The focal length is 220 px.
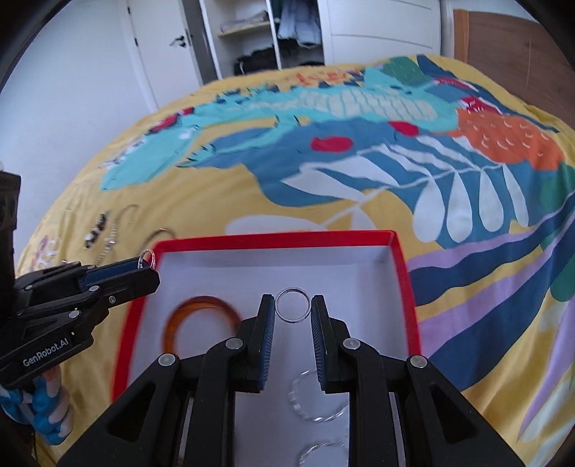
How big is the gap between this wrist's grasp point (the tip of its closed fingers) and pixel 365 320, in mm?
57

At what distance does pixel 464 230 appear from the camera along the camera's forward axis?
0.17 metres

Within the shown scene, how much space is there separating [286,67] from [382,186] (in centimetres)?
148.4

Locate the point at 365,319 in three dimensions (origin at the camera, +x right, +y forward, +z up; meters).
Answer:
(0.053, 0.148, -0.054)

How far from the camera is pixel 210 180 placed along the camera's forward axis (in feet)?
0.91

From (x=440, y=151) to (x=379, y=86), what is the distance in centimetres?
43.3

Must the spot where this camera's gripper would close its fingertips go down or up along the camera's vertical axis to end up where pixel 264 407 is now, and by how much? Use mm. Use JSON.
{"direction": "down", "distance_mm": 74}

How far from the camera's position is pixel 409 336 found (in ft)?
0.36

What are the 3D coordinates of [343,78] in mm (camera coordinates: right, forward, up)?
(166, 560, 544)

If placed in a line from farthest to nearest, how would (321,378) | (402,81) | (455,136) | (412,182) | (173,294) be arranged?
(402,81) > (455,136) > (412,182) > (173,294) > (321,378)

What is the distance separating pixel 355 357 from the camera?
0.07m

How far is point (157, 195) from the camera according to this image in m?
0.29

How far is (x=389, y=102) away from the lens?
0.40m

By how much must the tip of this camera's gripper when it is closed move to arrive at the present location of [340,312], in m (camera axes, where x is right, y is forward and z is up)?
(0.034, 0.026, -0.013)

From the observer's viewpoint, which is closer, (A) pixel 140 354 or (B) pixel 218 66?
(A) pixel 140 354

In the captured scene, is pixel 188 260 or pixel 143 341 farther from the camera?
pixel 188 260

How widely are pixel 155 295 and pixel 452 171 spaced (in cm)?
36.4

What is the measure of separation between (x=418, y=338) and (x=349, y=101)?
474 millimetres

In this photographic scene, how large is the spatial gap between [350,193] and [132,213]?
1.032 ft

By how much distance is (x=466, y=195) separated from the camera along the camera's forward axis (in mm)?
194

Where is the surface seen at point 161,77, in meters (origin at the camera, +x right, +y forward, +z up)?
(-1.202, 1.321, 1.539)

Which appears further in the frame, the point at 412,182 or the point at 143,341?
the point at 412,182

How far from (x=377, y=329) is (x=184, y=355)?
151 millimetres

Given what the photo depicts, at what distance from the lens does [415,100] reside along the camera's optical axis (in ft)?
1.31

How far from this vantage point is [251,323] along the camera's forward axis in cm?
9.3

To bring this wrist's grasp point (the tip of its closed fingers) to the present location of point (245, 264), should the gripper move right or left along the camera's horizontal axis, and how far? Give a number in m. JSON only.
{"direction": "left", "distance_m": 0.041}

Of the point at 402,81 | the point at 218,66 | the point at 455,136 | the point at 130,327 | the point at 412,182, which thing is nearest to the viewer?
the point at 130,327
